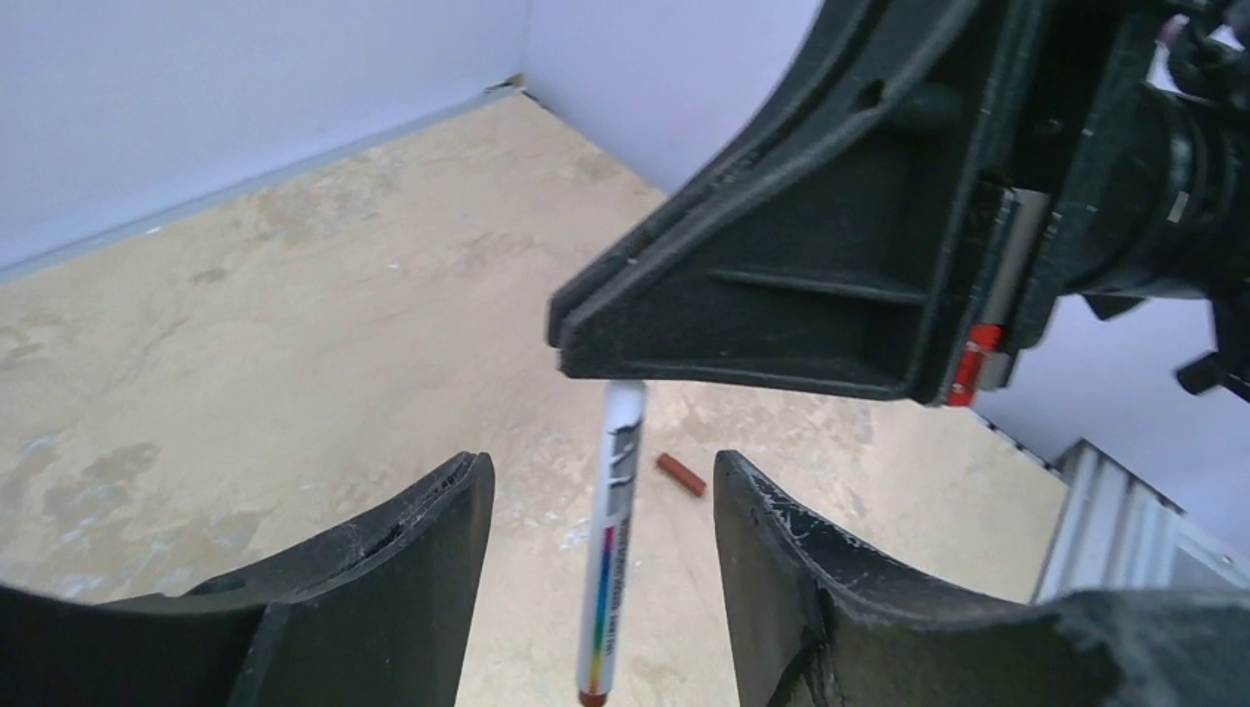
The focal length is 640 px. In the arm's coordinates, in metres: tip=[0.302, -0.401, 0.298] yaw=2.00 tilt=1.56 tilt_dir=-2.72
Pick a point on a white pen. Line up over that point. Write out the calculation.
White pen: at (627, 391)
Spot straight below the gripper: (602, 462)
Gap right in the image ≈ 0.003 m
Gap up in the image ≈ 0.012 m
Image right, in the arm's axes = (cos(yaw), sin(yaw)) = (cos(2.00), sin(2.00)) = (-0.416, 0.909)
Image up, in the arm's axes = (-sin(yaw), cos(yaw)) = (-0.909, -0.416)
Move = gap right × image right + gap up × image up = 0.003 × (-0.416, 0.909) + 0.012 × (-0.909, -0.416) = (-0.012, -0.002) m
Target = tip + move = (0.302, -0.401) + (-0.012, -0.002) = (0.290, -0.403) m
Distance to move = √((-0.012)² + (-0.002)²) = 0.012 m
Lined up to begin with (within 0.02 m)? 0.012 < 0.02, so yes
